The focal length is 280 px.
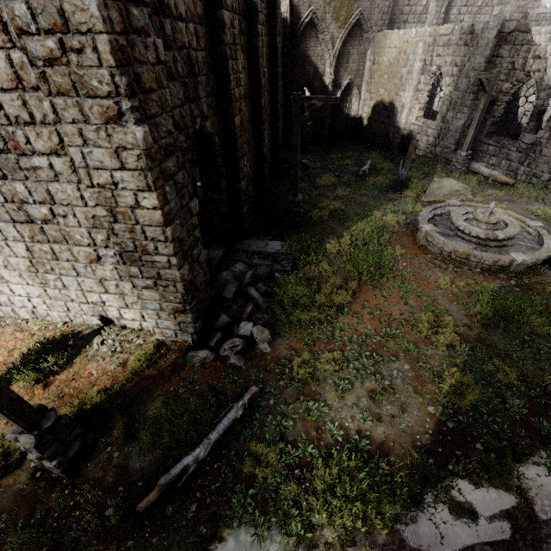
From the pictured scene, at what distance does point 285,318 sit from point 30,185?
616cm

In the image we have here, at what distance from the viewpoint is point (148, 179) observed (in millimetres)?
4488

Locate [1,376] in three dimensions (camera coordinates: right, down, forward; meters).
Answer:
(-6.67, 2.46, 6.70)

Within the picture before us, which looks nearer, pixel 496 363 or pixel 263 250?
pixel 496 363

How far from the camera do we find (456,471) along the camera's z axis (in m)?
4.68

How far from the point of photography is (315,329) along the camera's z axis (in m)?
7.11

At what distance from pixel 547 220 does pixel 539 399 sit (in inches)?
345

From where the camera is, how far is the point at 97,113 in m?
3.96

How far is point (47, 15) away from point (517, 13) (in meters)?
36.7

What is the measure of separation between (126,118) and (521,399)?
8732 mm

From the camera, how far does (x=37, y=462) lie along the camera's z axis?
5043 millimetres

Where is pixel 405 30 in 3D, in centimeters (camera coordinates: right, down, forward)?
(867, -1628, 1831)

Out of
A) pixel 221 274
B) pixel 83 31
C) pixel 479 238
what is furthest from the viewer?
pixel 479 238

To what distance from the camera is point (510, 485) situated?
4496mm

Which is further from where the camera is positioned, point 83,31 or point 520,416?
point 520,416

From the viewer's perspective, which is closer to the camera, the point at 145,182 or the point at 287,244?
the point at 145,182

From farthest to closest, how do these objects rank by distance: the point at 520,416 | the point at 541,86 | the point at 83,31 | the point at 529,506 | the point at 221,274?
the point at 541,86 → the point at 221,274 → the point at 520,416 → the point at 529,506 → the point at 83,31

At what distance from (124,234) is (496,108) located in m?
19.3

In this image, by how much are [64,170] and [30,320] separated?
5.75 m

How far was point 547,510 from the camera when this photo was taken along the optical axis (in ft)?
13.9

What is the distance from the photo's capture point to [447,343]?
6609mm

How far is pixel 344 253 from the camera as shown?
30.7ft

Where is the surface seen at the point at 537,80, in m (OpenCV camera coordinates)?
(12.27, -9.12, 12.89)
